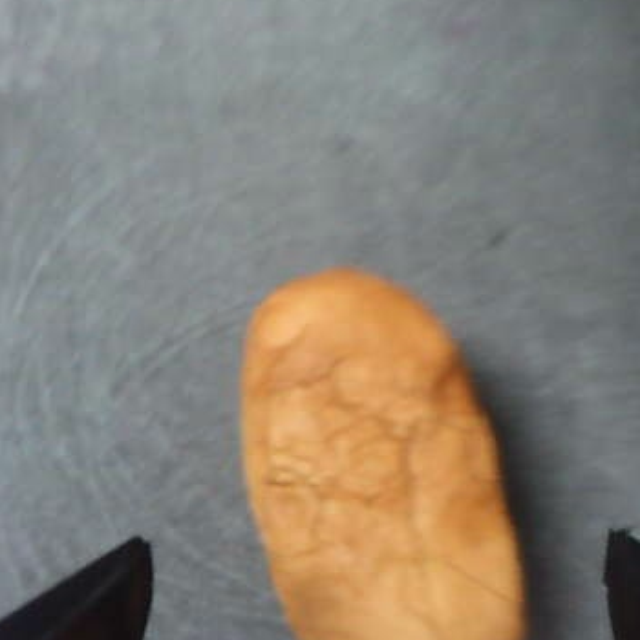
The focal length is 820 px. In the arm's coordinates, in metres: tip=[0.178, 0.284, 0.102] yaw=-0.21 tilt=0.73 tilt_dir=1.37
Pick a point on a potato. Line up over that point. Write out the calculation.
Potato: pixel (383, 498)
Where the gripper would land: (382, 583)
Offset right in the image ~ 0.001 m
Offset up in the image ~ 0.016 m
Image right, in the arm's axes = (cos(yaw), sin(yaw)) = (cos(-0.21), sin(-0.21)) = (0.978, -0.208)
Image up, in the arm's axes = (-sin(yaw), cos(yaw)) = (0.208, 0.978)
Move = offset right * image right + offset up * image up = 0.001 * (0.978, -0.208) + 0.016 * (0.208, 0.978) = (0.004, 0.015) m
Goal = tip + move = (0.178, 0.284) + (0.004, 0.015) = (0.182, 0.299) m
Distance to move = sqrt(0.004**2 + 0.015**2) = 0.016 m
Lined up before moving (within 0.02 m)? 0.016 < 0.02, so yes
